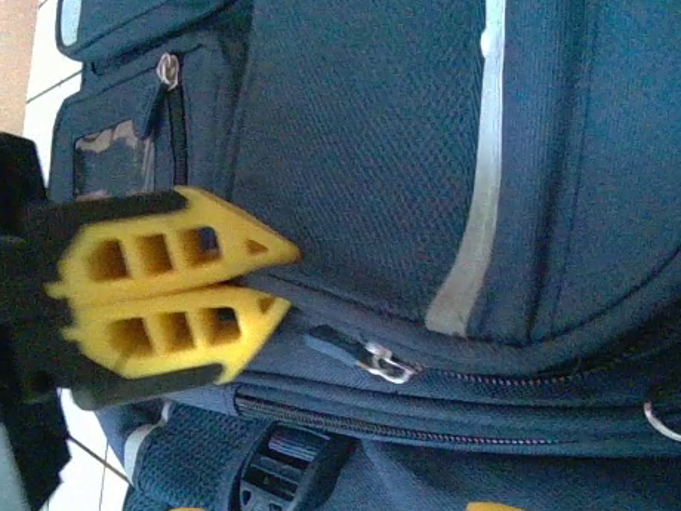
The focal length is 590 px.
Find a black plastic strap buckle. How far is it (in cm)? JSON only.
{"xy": [289, 474], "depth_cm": 18.5}
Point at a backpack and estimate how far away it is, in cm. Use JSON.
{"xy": [490, 308], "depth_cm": 12.9}
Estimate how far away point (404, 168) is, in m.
0.146
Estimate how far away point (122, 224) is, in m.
0.144
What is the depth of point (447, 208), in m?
0.137
